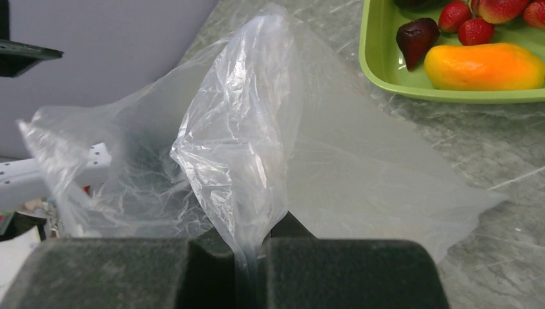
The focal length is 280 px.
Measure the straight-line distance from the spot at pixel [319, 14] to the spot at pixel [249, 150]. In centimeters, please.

48.0 centimeters

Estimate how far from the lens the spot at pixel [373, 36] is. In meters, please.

0.373 meters

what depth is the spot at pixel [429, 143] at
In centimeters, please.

36.4 centimeters

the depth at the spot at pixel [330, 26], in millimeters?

489 millimeters

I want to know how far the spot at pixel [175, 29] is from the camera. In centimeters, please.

69.3 centimeters

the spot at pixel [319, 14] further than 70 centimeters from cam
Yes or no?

No

